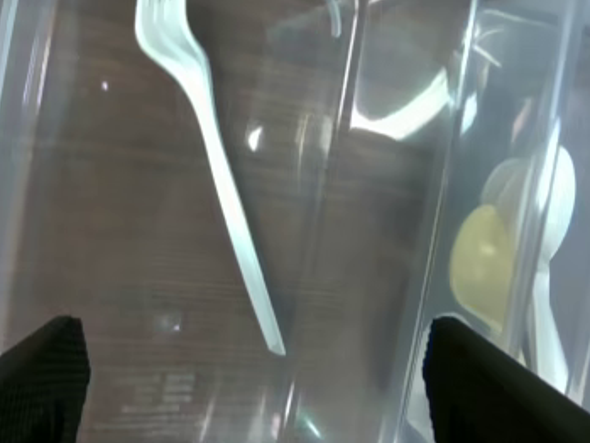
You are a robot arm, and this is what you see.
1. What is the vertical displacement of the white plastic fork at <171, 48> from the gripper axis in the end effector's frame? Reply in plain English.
The white plastic fork at <171, 48> is 1.8 cm up.
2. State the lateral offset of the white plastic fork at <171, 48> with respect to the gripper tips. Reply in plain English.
Around 3.2 cm left.
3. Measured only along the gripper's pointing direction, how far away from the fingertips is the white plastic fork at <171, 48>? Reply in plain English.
Something like 12.2 cm.
